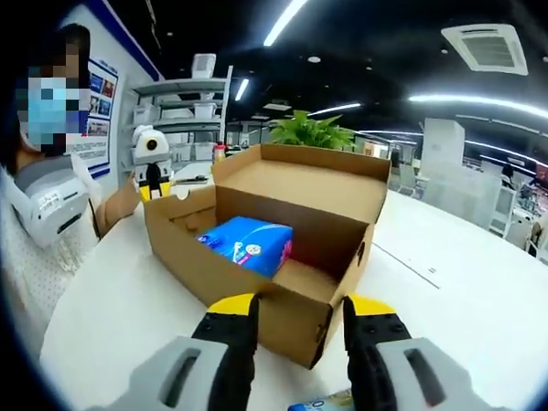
> is the spot at pixel (437, 220) more distant from the lens than the spot at pixel (392, 199)
(Y/N)
N
> Depth reading at the spot at pixel (283, 227) in cm? Just the number.
27.5
> Distance from the spot at pixel (437, 220) to the spot at pixel (283, 227) in cm? Just the number.
62.3
> what is distance of the spot at pixel (167, 299) to the camera
In cm, please. Just the number.
18.8
